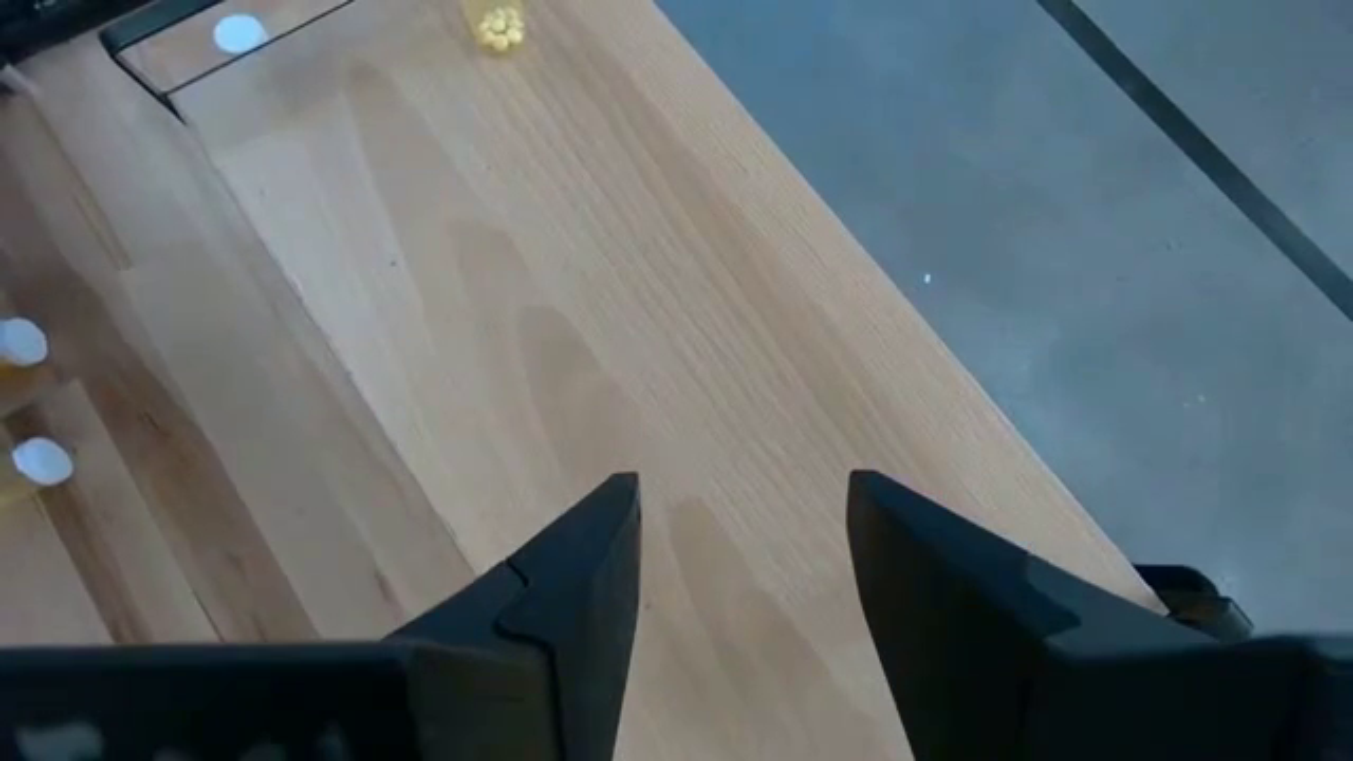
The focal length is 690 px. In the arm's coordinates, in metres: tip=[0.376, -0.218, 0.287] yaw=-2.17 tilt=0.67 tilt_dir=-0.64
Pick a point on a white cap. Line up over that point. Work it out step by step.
White cap: at (45, 463)
Where the gripper would land: (705, 553)
Gap right in the image ≈ -0.353 m
Gap up in the image ≈ 0.050 m
Image right, in the arm's axes = (cos(yaw), sin(yaw)) = (cos(-2.17), sin(-2.17)) = (-0.564, -0.826)
Image up, in the arm's axes = (-sin(yaw), cos(yaw)) = (0.826, -0.564)
Move = gap right · image right + gap up · image up = -0.353 · (-0.564, -0.826) + 0.050 · (0.826, -0.564) = (0.240, 0.263) m
Goal = tip + move = (0.376, -0.218) + (0.240, 0.263) = (0.616, 0.045) m
Distance to move = √(0.240² + 0.263²) = 0.356 m
Lined up already (within 0.02 m)? 0.356 ≥ 0.02, so no
